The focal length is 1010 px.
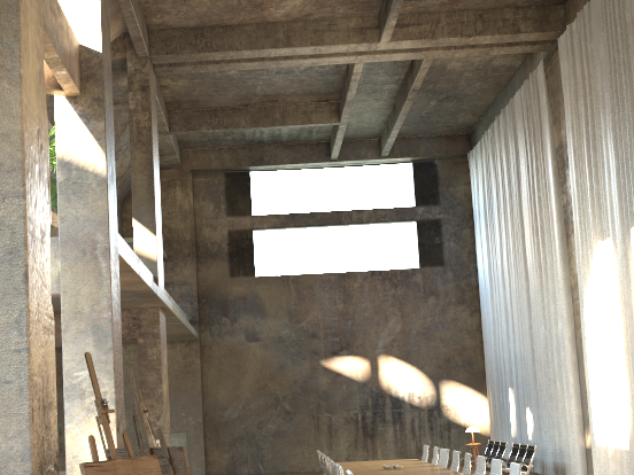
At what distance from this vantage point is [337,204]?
192ft

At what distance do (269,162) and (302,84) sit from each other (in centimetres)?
533

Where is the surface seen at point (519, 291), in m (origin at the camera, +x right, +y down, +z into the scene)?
(4.69, 1.30, 24.03)

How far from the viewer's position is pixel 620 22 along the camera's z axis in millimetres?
17118

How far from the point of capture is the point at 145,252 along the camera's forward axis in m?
19.3

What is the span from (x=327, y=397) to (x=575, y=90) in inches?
485

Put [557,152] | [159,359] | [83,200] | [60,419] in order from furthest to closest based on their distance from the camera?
[60,419]
[557,152]
[159,359]
[83,200]

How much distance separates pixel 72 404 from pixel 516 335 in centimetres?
1488

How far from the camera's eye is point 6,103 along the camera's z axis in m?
5.17

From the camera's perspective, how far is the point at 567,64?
19916 mm

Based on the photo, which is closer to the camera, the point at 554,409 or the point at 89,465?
the point at 89,465

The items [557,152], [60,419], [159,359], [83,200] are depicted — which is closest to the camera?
[83,200]

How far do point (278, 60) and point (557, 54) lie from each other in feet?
18.4

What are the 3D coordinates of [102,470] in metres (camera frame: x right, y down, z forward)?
(-1.08, 1.18, 4.98)

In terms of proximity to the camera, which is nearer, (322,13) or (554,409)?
(322,13)

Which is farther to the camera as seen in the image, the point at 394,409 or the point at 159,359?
the point at 394,409

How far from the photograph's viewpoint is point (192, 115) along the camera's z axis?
83.3 ft

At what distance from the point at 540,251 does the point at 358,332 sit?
779 centimetres

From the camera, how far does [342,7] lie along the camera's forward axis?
19.8 metres

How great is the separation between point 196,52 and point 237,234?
9.69m

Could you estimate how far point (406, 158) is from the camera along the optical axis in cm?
2947

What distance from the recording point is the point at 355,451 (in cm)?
2816

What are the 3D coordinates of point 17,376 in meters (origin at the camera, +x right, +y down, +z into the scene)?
(-1.50, 0.70, 4.93)
